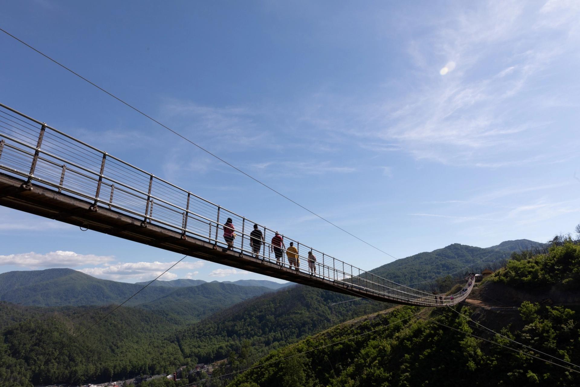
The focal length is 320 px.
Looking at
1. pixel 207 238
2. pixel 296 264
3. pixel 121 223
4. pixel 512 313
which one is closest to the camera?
pixel 121 223

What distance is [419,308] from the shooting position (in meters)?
35.3

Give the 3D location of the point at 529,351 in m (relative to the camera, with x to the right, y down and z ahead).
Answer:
(13.61, 8.95, 18.27)

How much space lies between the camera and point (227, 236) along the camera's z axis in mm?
12367

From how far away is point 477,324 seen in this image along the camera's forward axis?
23422 millimetres

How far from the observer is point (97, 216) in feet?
27.7

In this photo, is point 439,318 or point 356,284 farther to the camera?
point 439,318

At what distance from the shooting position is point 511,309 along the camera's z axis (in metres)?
23.0

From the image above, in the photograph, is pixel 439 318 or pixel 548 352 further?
pixel 439 318

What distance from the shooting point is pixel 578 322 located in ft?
59.7

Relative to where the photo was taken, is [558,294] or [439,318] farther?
[439,318]

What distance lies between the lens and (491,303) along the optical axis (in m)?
25.7

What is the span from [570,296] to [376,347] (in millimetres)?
16559

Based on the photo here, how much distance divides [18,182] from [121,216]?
241 cm

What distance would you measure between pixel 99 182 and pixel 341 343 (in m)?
36.7

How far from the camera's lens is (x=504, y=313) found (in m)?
22.9

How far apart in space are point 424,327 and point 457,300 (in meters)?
3.47

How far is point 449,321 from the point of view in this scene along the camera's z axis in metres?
25.1

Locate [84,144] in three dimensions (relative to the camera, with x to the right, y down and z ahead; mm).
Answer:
(-5091, -1218, 7977)

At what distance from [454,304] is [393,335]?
7541 millimetres

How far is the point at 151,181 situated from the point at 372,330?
36.3m

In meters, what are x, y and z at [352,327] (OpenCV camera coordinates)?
(8.70, 18.59, 44.62)

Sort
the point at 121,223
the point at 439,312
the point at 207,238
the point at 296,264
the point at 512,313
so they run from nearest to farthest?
the point at 121,223
the point at 207,238
the point at 296,264
the point at 512,313
the point at 439,312
